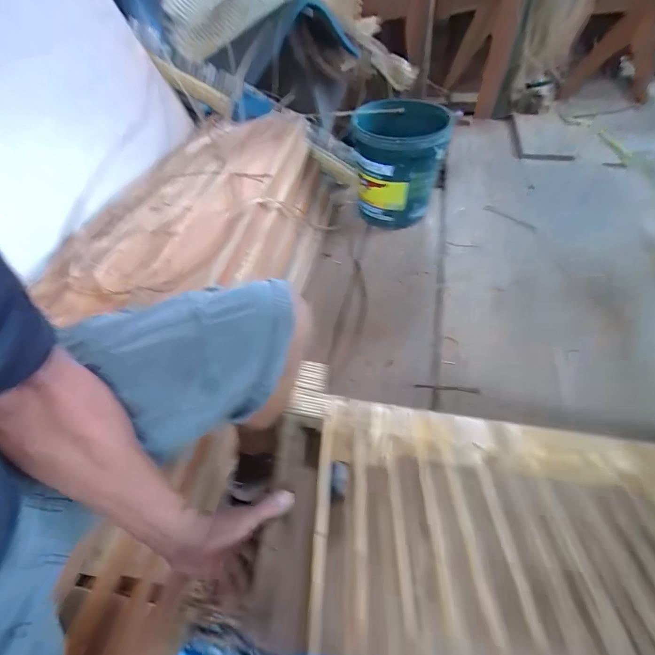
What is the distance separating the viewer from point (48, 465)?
0.979 feet

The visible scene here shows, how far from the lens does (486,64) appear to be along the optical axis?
2.195 m

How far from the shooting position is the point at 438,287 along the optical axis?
3.530ft

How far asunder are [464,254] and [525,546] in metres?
0.899

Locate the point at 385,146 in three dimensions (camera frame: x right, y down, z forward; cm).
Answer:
(17.5, -54.8, 105.6)

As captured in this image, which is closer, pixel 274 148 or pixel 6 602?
pixel 6 602

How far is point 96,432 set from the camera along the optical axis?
30.9cm

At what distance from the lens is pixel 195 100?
1062mm

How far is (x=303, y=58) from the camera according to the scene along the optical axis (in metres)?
1.270

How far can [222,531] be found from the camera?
362 mm

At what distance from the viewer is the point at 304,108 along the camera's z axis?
53.55 inches

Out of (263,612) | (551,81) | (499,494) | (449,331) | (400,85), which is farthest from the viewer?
(551,81)

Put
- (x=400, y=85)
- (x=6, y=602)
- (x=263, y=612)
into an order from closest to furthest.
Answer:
1. (x=6, y=602)
2. (x=263, y=612)
3. (x=400, y=85)

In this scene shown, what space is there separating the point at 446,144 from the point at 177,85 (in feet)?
2.681

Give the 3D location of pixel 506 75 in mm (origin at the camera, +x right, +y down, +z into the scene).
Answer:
(1069, -1500, 2074)

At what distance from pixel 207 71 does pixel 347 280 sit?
0.777 metres

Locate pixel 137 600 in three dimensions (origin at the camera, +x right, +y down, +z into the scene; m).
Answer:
(-0.265, 0.381, 0.486)

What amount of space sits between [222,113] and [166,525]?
1145 mm

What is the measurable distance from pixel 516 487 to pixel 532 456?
5.7 centimetres

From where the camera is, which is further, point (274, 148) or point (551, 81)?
point (551, 81)

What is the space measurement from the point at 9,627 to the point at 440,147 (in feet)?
4.169

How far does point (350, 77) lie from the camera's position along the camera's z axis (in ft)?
4.318

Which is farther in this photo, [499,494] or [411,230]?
[411,230]
